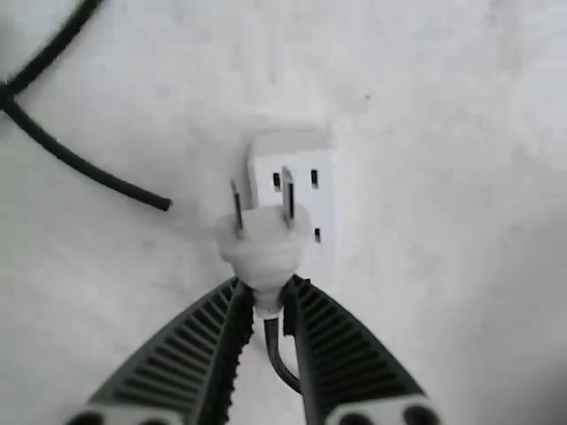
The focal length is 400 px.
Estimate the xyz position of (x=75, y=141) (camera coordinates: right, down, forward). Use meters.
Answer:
(-0.067, -0.023, 0.135)

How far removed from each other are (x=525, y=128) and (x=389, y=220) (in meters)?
0.056

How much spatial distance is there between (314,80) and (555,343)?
186 millimetres

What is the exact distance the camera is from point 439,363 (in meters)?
0.211

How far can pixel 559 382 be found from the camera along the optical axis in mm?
223

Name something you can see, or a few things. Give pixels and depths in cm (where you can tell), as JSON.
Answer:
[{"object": "outlet socket", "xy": [306, 202]}, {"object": "white plug", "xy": [263, 251], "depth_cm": 10.7}]

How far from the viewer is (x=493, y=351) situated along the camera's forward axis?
0.677 feet

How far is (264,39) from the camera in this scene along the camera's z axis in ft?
0.382

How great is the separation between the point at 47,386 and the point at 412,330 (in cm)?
19.6

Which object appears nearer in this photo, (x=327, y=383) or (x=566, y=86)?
(x=327, y=383)

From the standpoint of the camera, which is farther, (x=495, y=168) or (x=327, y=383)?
(x=495, y=168)

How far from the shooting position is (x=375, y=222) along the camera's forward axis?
0.521 ft

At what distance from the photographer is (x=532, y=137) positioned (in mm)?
139

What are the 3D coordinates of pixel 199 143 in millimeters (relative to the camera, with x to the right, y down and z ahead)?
(-26, -22, 136)

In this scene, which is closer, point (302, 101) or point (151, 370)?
point (151, 370)

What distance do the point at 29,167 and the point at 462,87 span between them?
14.8 cm

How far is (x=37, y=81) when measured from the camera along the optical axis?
12.4 cm

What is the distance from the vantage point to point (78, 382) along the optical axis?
0.716 feet
